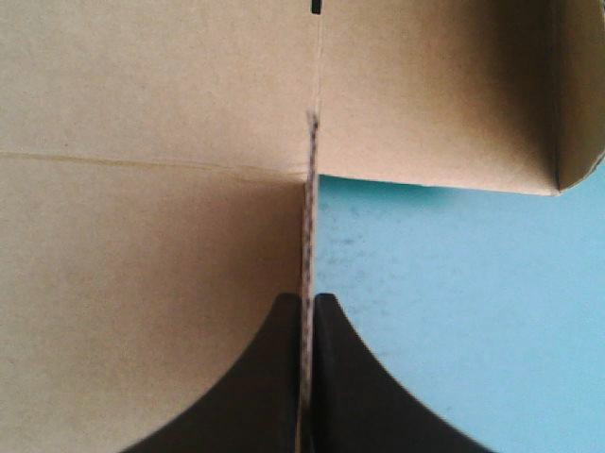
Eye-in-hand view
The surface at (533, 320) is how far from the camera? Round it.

23 centimeters

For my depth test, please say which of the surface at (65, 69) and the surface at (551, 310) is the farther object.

the surface at (551, 310)

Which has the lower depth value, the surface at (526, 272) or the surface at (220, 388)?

the surface at (220, 388)

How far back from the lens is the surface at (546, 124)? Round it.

22 centimeters

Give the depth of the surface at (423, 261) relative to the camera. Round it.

22 centimeters

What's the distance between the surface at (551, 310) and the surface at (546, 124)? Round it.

9 centimeters

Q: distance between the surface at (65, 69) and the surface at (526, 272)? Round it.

22 centimeters

